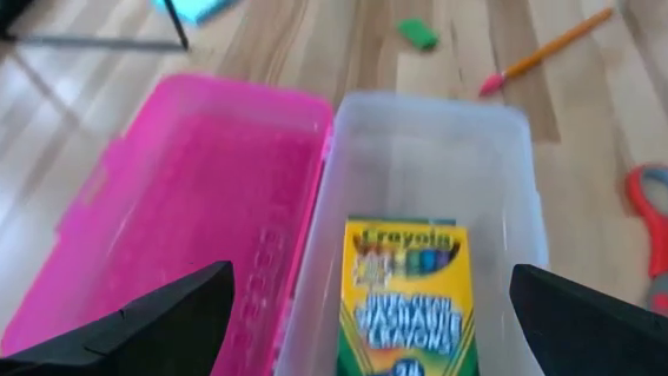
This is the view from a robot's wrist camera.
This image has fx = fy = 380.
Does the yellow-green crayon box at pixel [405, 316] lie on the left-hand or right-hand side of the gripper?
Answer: Right, as far as I can tell.
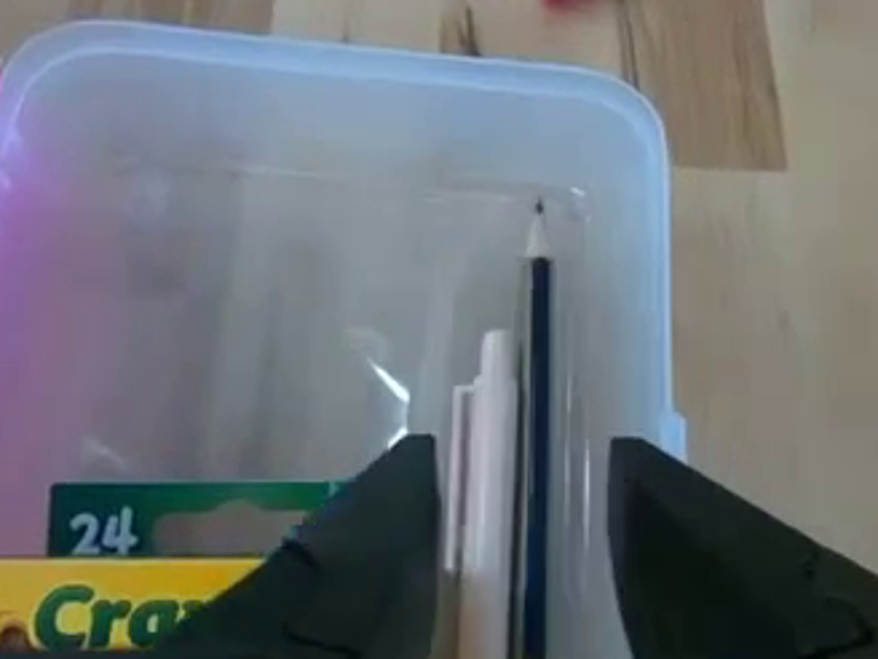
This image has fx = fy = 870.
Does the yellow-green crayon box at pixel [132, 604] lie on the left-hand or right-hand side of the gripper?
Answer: Left, as far as I can tell.
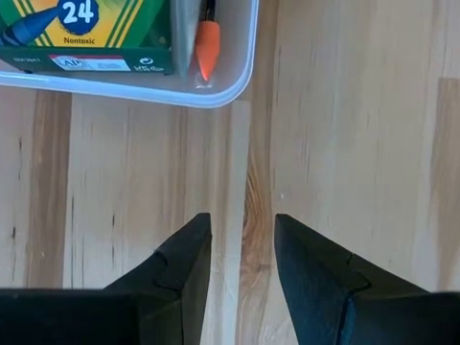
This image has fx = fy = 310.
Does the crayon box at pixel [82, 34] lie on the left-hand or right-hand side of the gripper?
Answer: Left, as far as I can tell.
